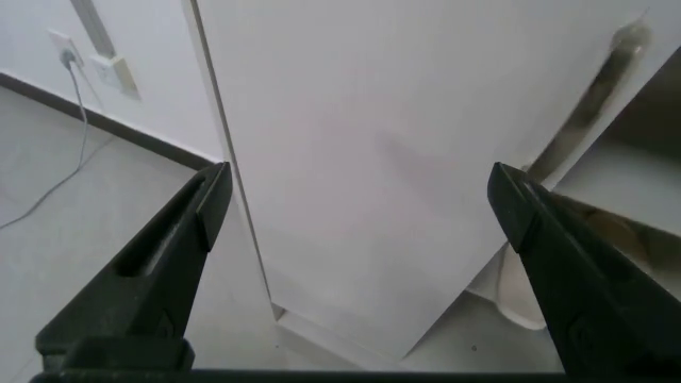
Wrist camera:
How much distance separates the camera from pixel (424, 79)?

The range from the camera to pixel (424, 79) is 21.1 centimetres.

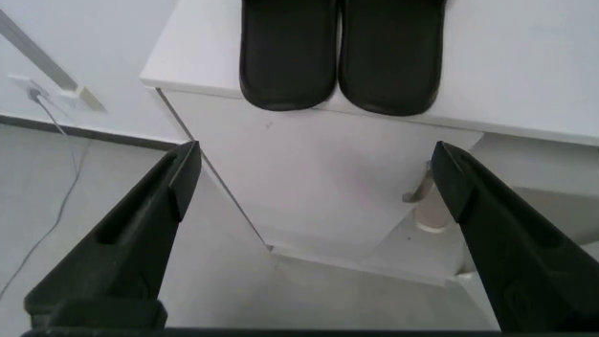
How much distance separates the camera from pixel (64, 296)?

The range from the camera to pixel (64, 296) is 6.2 centimetres.

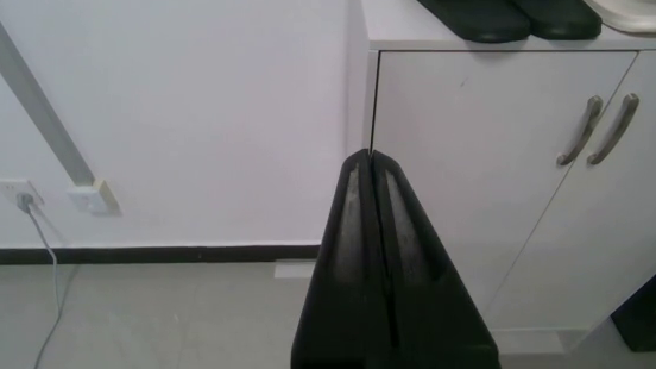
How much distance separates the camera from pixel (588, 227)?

The range from the camera to pixel (588, 227) is 60.3 centimetres.

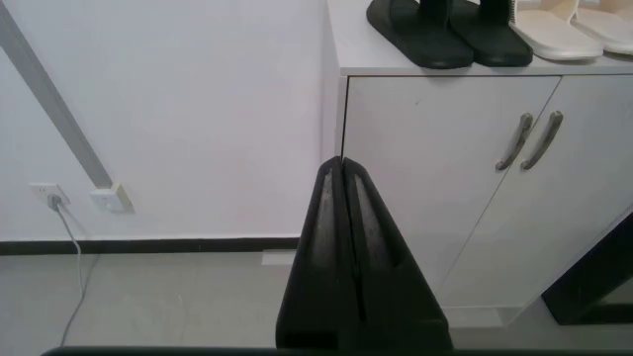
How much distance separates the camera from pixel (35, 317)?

The range from the camera to pixel (35, 317) is 98.8 centimetres.

